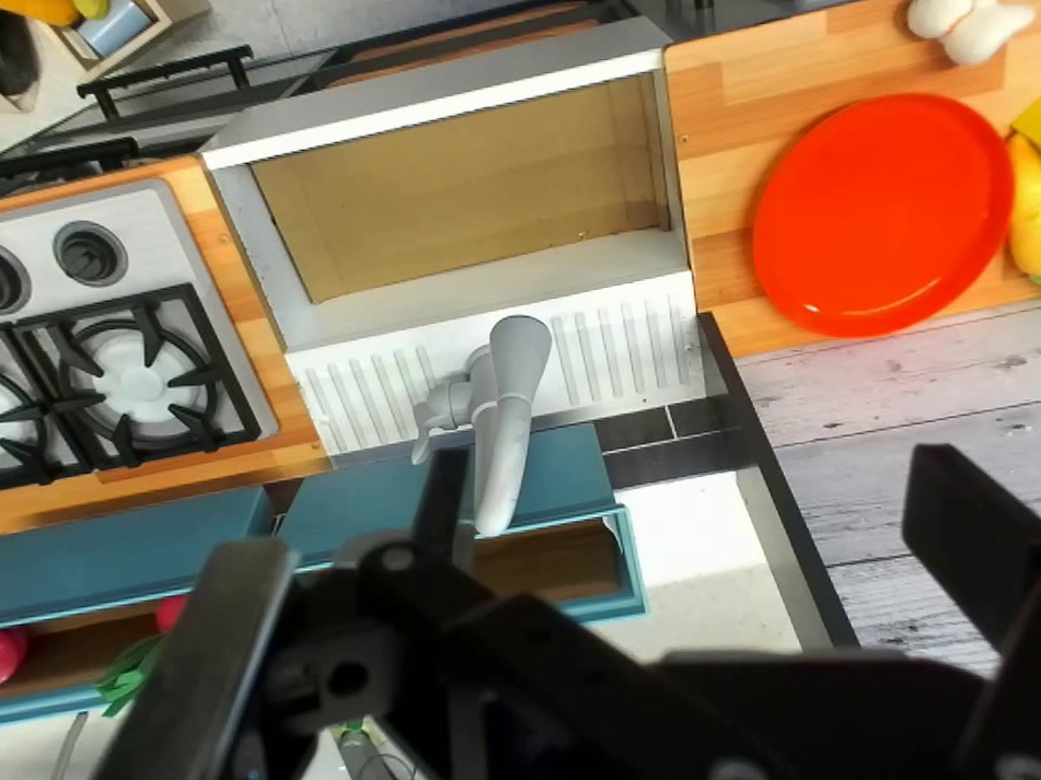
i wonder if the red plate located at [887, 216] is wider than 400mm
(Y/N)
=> N.
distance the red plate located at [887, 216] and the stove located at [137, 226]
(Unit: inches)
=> Estimated: 22in.
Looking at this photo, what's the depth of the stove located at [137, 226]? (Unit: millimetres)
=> That's 614mm.
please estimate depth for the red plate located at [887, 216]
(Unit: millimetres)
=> Close to 589mm.
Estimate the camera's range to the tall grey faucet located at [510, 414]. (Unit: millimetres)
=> It's about 596mm away.
